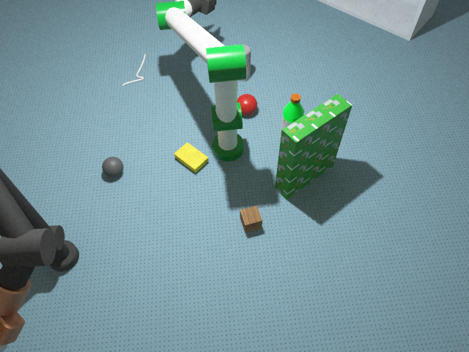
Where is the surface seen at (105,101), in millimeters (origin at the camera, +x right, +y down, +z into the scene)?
(-482, -277, 1536)

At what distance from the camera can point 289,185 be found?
1.216 meters

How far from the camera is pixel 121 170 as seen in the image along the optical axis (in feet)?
4.332

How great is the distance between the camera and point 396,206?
126.9cm

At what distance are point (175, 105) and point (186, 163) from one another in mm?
287

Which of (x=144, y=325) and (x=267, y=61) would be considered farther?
(x=267, y=61)

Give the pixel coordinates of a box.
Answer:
[311, 145]

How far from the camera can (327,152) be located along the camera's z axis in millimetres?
1233

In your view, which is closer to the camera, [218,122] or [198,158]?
[218,122]

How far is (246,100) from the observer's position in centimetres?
143.0

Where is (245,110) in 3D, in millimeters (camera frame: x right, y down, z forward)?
(37, -228, 1436)

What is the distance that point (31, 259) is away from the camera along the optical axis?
27.32 inches

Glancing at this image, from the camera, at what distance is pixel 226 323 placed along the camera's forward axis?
1.085 meters

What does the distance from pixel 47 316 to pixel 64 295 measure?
0.215ft

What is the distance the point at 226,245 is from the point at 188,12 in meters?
0.762

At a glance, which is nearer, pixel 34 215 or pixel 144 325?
pixel 34 215

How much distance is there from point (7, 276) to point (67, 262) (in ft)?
1.493

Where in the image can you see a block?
(250,219)

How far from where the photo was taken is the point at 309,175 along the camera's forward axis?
1.273 m
